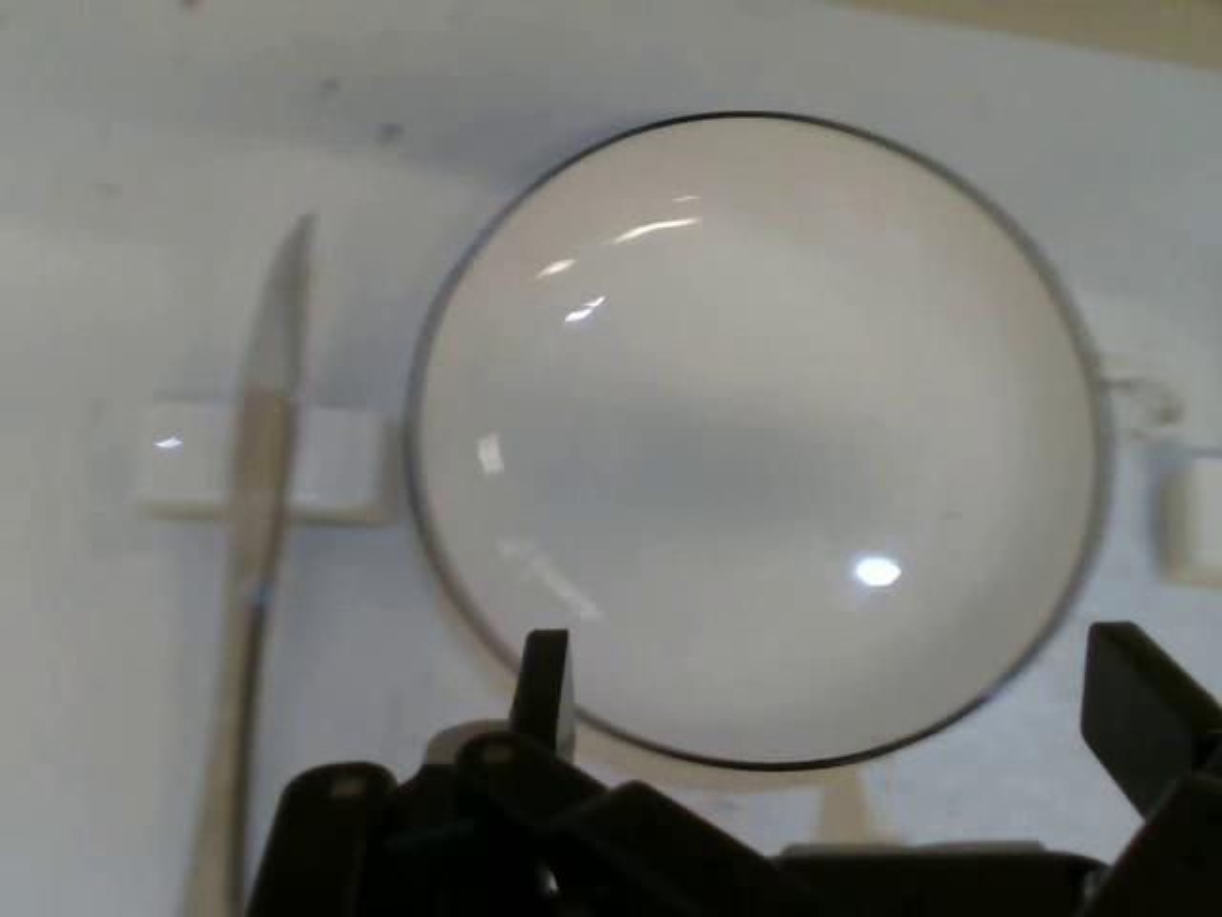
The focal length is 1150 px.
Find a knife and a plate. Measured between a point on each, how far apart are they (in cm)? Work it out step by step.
Knife: at (254, 554), depth: about 34.0 cm
Plate: at (764, 430), depth: about 33.8 cm
Gap across the image: about 15.4 cm
Depth gap = 34.0 - 33.8 = 0.2 cm
Straight-line distance = sqrt(gap across the image^2 + depth gap^2) = sqrt(15.4^2 + 0.2^2) = 15.4 cm
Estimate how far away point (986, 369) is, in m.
0.330
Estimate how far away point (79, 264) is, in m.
0.376
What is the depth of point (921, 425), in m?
0.334
